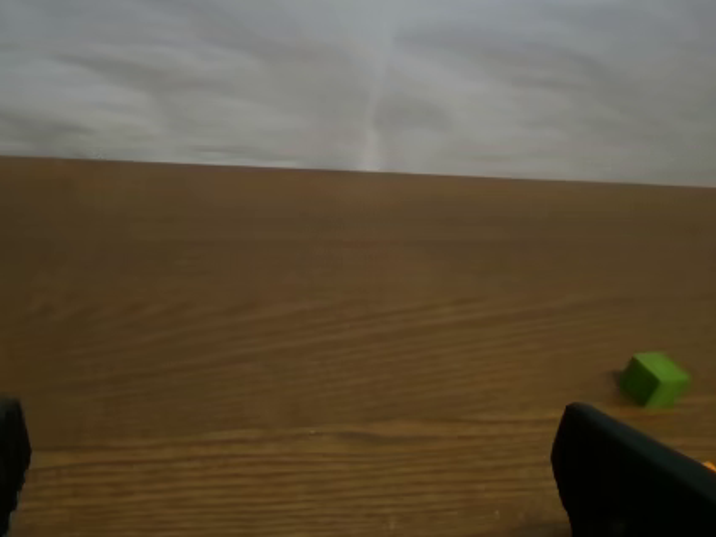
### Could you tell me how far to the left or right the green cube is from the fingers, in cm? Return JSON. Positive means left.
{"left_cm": -23.9}

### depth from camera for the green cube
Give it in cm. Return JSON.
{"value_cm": 37.1}

